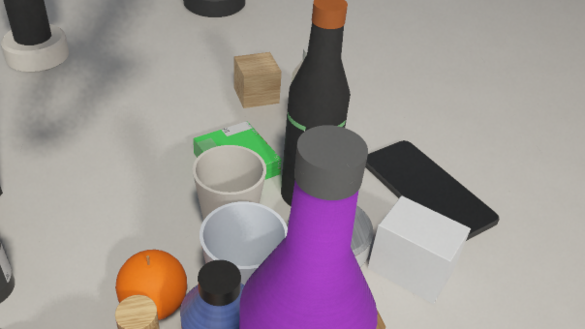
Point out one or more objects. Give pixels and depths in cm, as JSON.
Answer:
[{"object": "box", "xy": [417, 248], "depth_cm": 52.8}, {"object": "phone", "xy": [429, 186], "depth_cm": 66.8}, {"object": "cup", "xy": [228, 177], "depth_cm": 59.5}]

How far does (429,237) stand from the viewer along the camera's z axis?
533 mm

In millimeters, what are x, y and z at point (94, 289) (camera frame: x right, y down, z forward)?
(-187, 118, 537)

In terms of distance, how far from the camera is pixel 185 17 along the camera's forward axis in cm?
94.8

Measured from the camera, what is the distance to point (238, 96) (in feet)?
2.571

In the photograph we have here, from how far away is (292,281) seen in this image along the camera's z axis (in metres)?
0.281

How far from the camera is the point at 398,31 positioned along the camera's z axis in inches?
37.70

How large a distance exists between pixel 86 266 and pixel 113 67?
36.4cm

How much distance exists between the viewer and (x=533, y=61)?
0.912m

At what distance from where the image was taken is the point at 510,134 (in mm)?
766

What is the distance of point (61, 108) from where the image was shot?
2.431 ft

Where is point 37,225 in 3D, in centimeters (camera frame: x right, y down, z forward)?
(-26.6, 6.4, 59.0)
